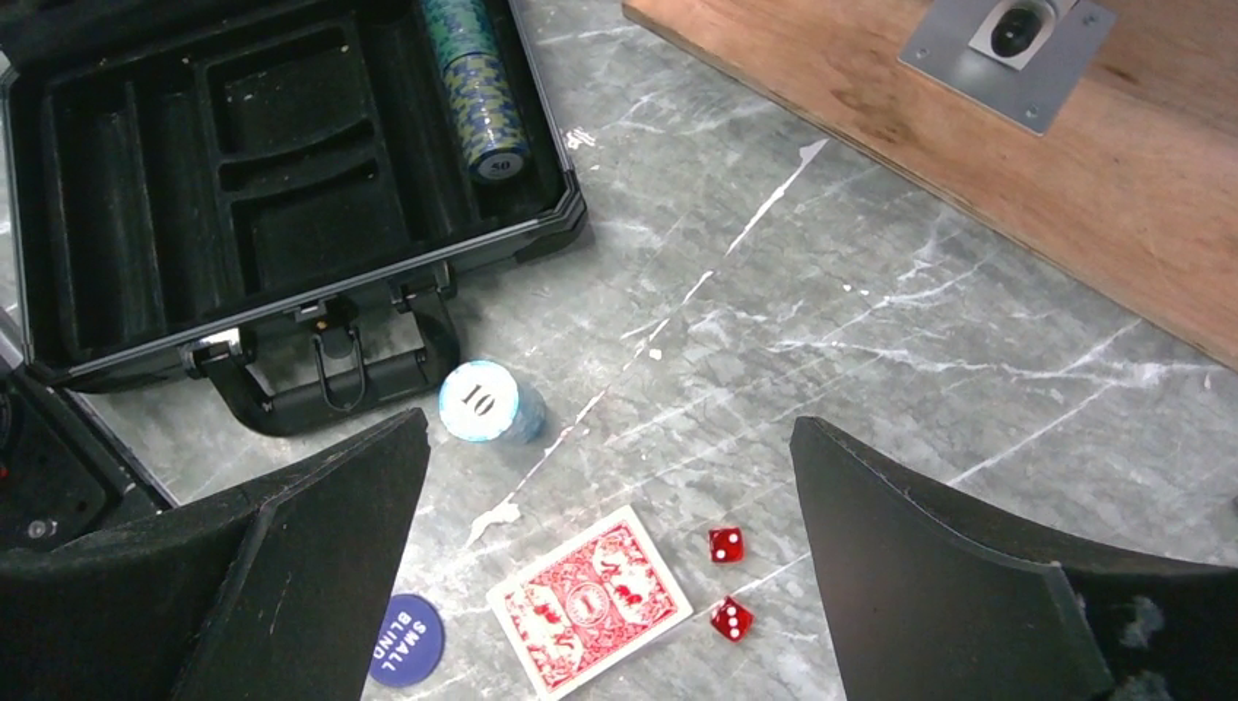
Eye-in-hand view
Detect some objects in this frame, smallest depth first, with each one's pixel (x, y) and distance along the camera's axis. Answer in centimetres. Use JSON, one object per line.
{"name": "light blue poker chip stack", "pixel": [482, 400], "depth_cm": 31.0}
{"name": "red die", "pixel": [732, 619], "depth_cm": 33.1}
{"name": "red playing card", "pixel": [606, 592], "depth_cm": 33.4}
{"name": "red die", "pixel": [726, 544], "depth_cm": 34.4}
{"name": "dark blue poker chip stack", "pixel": [494, 142], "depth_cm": 36.2}
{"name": "wooden board", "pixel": [1132, 189], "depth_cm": 37.1}
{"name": "silver metal plate", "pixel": [1032, 97], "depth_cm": 38.3}
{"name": "black poker chip case", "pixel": [279, 205], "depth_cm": 40.3}

